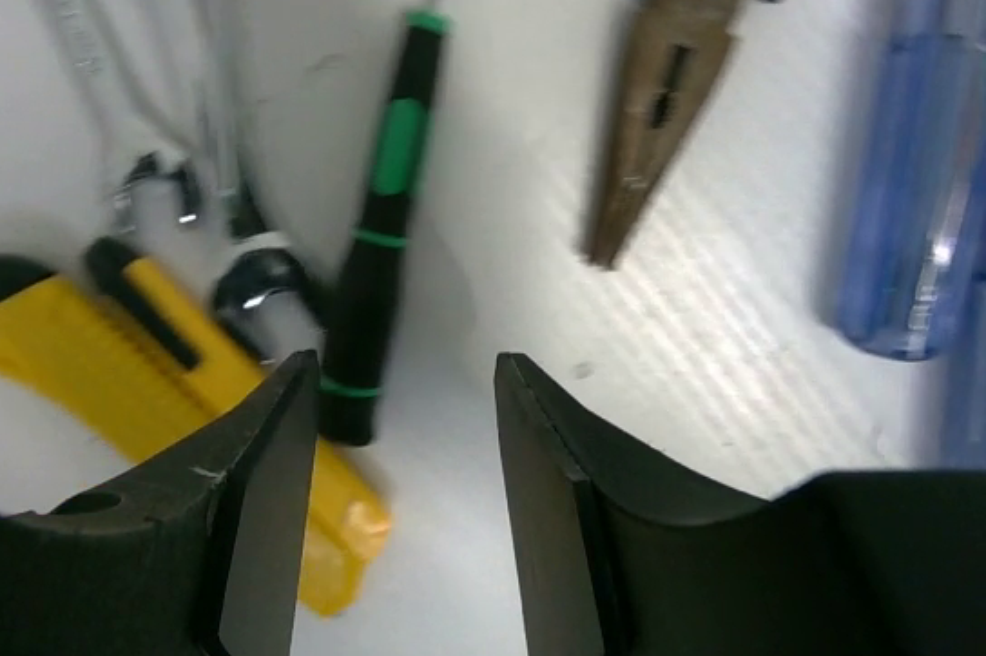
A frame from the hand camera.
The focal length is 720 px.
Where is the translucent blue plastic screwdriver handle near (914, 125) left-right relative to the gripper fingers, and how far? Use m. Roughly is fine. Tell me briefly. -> Estimate: 0.11 m to the right.
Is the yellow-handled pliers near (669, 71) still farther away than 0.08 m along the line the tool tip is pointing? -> no
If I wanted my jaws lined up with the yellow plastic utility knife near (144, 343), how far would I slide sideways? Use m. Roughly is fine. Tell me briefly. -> About 0.06 m to the left, I think.
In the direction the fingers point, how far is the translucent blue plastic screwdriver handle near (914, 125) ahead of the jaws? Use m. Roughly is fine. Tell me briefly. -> Approximately 0.04 m.
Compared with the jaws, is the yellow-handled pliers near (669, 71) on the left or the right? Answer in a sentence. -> I'm going with right.
